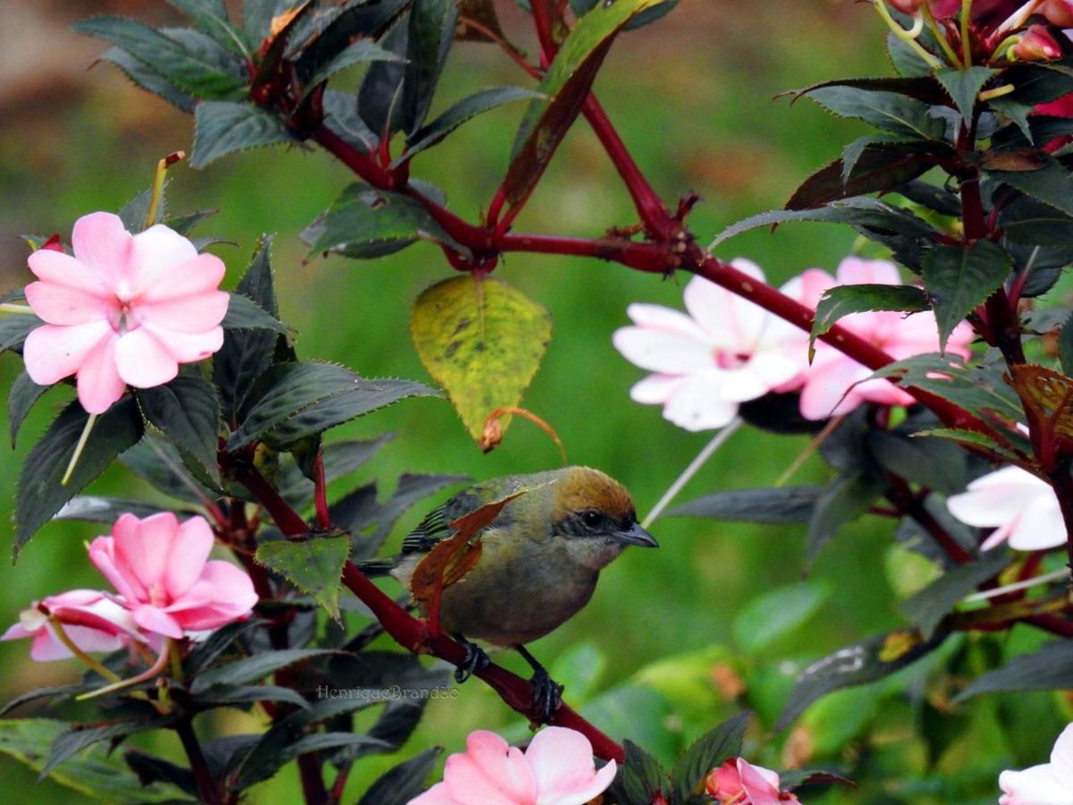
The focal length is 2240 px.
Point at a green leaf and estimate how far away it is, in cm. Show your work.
Position in the image: (316, 402)
Endpoints: (227, 440), (431, 388)
Size in the image = √((431 − 227)² + (440 − 388)²) = 211 px
Real size ≈ 4.5 cm
Depth = focal length × real size / size in the image = 2240 × 4.5 / 211 = 47.8 cm
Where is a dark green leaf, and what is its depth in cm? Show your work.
Position in the image: (836, 215)
Endpoints: (720, 232), (928, 224)
Size in the image = √((928 − 720)² + (232 − 224)²) = 208 px
Real size ≈ 4.6 cm
Depth = focal length × real size / size in the image = 2240 × 4.6 / 208 = 49.5 cm
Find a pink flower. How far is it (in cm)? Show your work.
Position in the image: (122, 309)
Endpoints: (26, 343), (223, 270)
Size in the image = √((223 − 26)² + (343 − 270)²) = 210 px
Real size ≈ 4.4 cm
Depth = focal length × real size / size in the image = 2240 × 4.4 / 210 = 46.9 cm
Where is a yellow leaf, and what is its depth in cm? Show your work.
Position in the image: (478, 343)
Endpoints: (457, 277), (506, 425)
Size in the image = √((506 − 457)² + (425 − 277)²) = 156 px
Real size ≈ 3.8 cm
Depth = focal length × real size / size in the image = 2240 × 3.8 / 156 = 54.6 cm
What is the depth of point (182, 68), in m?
0.54
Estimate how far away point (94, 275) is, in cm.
46.9
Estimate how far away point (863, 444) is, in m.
0.63
